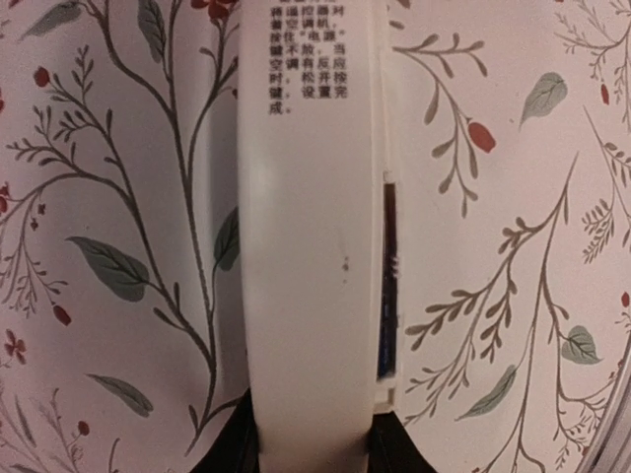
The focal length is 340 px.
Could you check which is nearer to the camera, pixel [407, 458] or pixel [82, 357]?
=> pixel [407, 458]
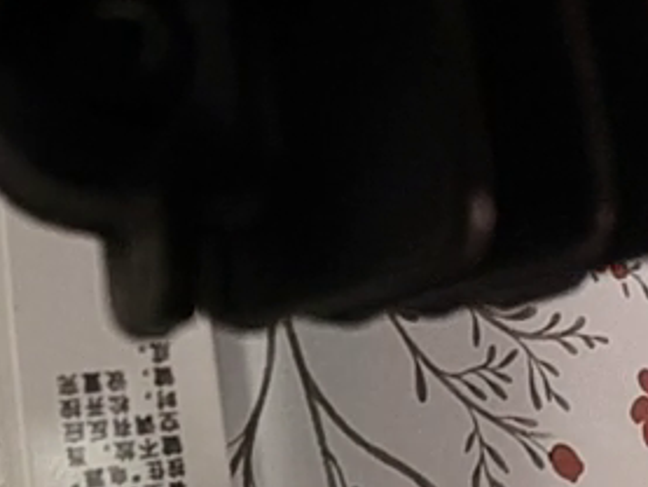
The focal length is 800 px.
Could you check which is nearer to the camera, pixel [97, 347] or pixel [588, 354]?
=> pixel [97, 347]
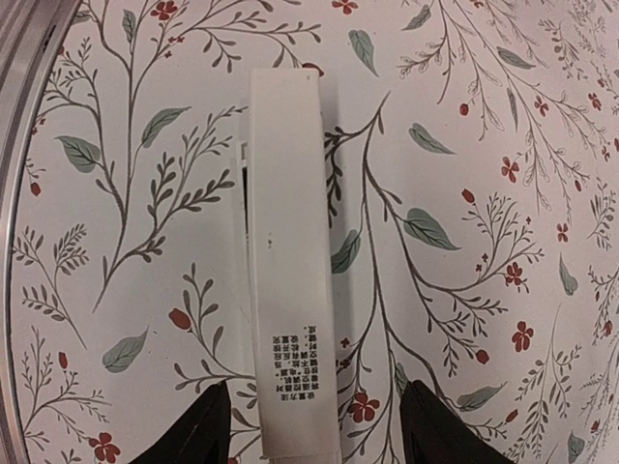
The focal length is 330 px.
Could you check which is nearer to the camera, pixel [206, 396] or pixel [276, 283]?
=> pixel [206, 396]
